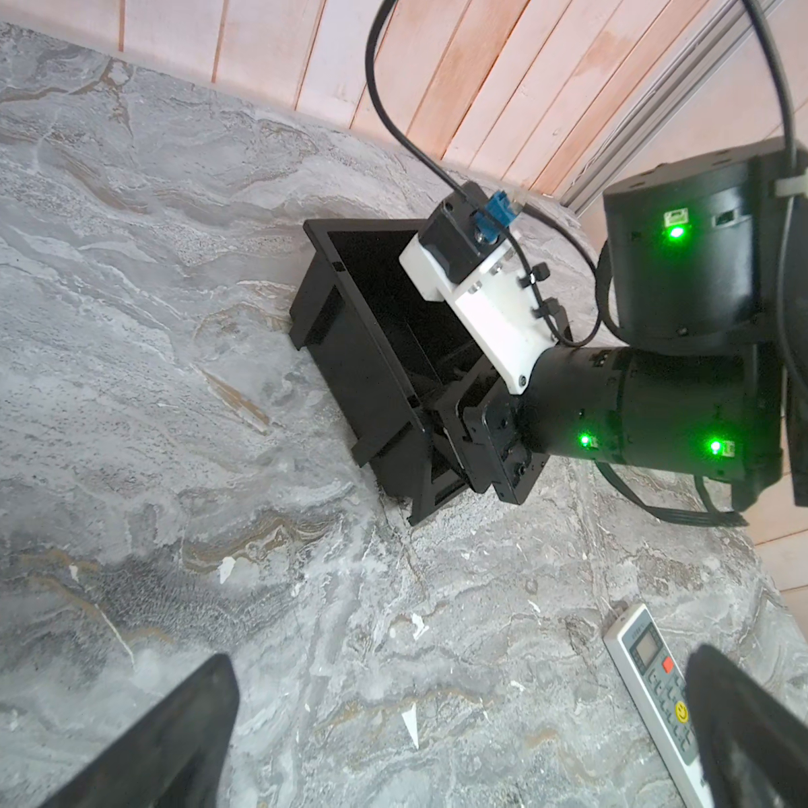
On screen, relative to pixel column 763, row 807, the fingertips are higher.
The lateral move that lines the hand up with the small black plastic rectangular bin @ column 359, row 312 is 6.1 cm to the left.
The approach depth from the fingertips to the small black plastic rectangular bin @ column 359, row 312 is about 19.7 cm.
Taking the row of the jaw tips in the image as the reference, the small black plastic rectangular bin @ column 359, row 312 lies above it.
